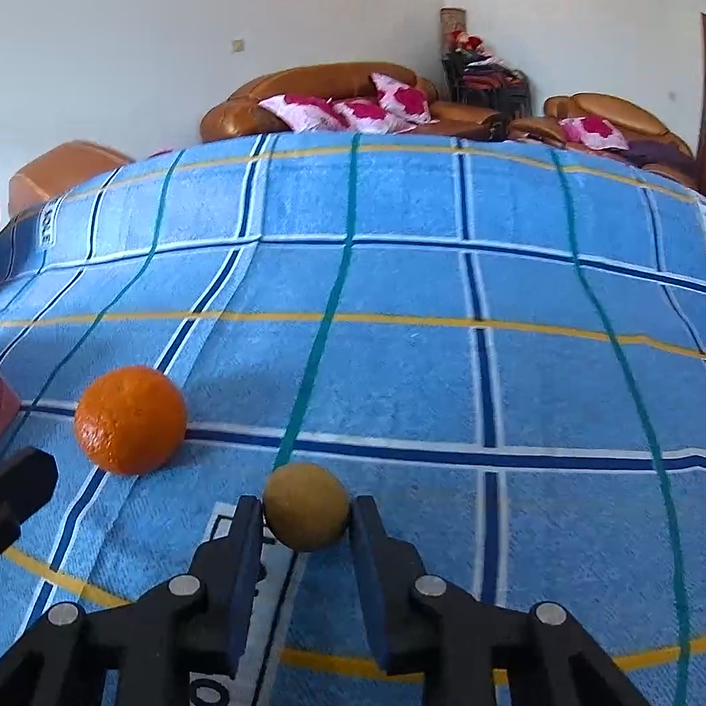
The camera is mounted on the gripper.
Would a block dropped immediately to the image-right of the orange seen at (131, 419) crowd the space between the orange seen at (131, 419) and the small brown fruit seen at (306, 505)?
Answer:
yes
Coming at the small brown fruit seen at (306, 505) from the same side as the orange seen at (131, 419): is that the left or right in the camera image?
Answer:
left
